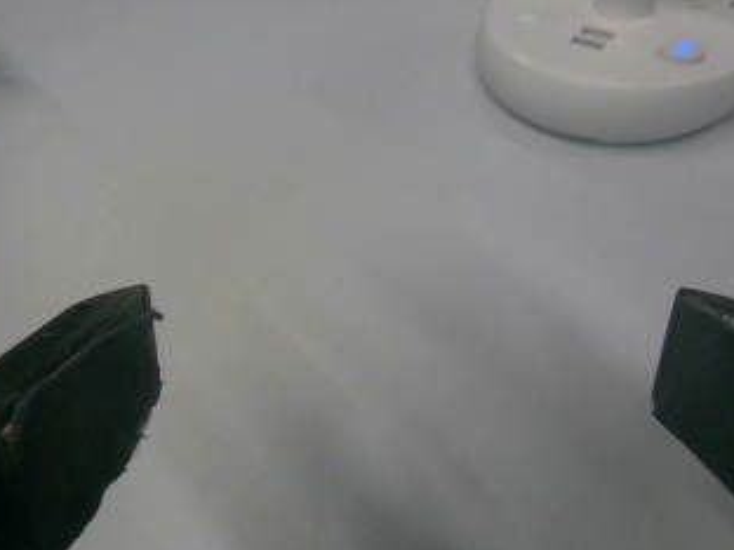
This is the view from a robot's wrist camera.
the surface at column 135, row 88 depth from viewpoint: 28 centimetres
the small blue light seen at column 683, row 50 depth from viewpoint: 20 centimetres
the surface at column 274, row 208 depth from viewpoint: 21 centimetres
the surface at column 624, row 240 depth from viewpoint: 18 centimetres
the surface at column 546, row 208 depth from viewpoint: 20 centimetres
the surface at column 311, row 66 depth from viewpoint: 27 centimetres
